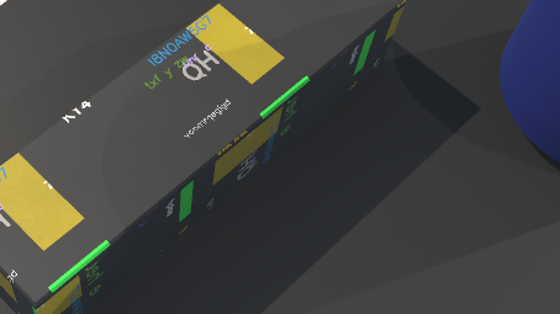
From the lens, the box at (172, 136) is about 0.30 m away.
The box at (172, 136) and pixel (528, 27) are 0.14 m apart.
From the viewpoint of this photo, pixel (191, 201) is 0.31 m away.
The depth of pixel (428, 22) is 0.39 m.
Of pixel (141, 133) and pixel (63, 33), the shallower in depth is pixel (141, 133).
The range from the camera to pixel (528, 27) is 0.34 m.
